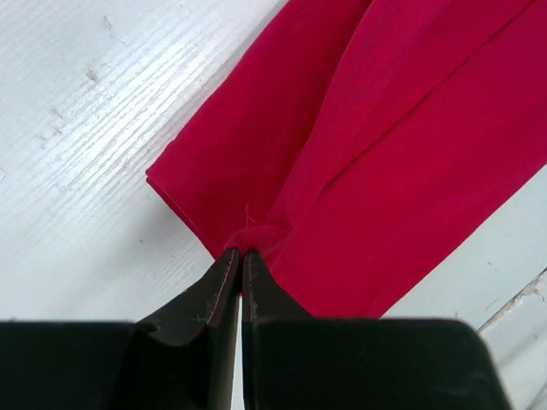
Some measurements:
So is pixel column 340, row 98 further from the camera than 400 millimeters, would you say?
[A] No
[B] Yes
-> [A]
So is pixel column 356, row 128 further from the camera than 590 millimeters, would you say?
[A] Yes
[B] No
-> [B]
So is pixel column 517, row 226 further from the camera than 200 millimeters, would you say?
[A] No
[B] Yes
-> [B]
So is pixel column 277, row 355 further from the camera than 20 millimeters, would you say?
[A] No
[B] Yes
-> [B]
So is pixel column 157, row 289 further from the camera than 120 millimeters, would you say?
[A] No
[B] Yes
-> [B]
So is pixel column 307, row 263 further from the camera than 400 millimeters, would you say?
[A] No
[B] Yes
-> [A]
